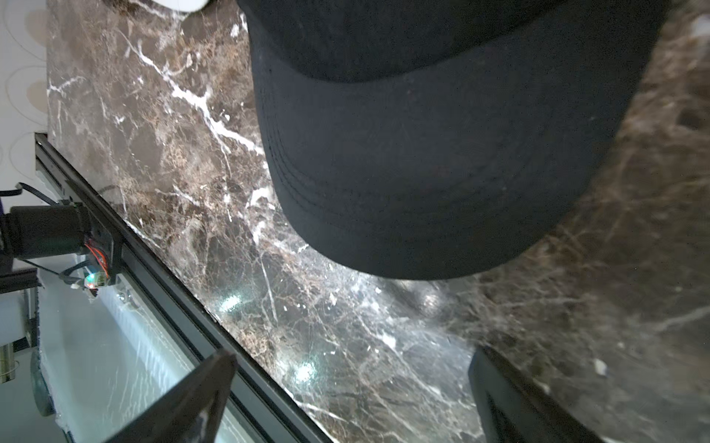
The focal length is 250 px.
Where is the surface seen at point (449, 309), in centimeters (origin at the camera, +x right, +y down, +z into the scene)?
(4.7, 4.1, 12.3)

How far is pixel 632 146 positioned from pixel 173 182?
31.7 centimetres

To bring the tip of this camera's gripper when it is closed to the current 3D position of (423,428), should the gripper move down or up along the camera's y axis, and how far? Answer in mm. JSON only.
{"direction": "down", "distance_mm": 54}

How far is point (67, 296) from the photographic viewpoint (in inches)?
17.57

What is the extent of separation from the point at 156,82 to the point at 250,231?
18.7 cm

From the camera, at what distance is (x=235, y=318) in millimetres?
210

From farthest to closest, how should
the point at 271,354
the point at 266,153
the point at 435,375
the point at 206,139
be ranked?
the point at 206,139, the point at 271,354, the point at 266,153, the point at 435,375

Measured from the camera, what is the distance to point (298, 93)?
0.454 ft

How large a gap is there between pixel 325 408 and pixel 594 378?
147mm

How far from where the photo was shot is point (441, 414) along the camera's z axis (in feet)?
0.42

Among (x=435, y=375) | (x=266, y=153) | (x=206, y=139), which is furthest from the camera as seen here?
(x=206, y=139)

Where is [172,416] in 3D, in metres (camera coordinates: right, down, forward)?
(-0.047, 0.047, 0.064)

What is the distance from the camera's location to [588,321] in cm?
9.7

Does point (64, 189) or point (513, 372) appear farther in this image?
point (64, 189)

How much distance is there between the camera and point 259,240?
0.616 feet

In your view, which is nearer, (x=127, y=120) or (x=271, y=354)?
(x=271, y=354)

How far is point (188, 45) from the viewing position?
214 millimetres

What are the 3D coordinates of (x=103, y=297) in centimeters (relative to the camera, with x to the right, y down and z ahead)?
(-35.8, 10.3, 35.4)

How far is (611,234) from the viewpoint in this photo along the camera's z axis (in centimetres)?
9.2

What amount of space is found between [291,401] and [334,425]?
0.04 meters

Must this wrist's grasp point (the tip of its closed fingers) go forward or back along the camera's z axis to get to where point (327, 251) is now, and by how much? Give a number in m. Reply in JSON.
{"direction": "forward", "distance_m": 0.045}

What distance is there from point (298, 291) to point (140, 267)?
9.66 inches

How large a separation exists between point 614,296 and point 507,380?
0.06 m

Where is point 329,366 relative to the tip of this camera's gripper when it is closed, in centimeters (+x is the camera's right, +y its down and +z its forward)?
(-1.7, 3.9, 6.9)

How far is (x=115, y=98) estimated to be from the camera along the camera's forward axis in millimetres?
295

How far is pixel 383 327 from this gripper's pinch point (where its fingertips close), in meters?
0.05

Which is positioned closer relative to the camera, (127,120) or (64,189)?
(127,120)
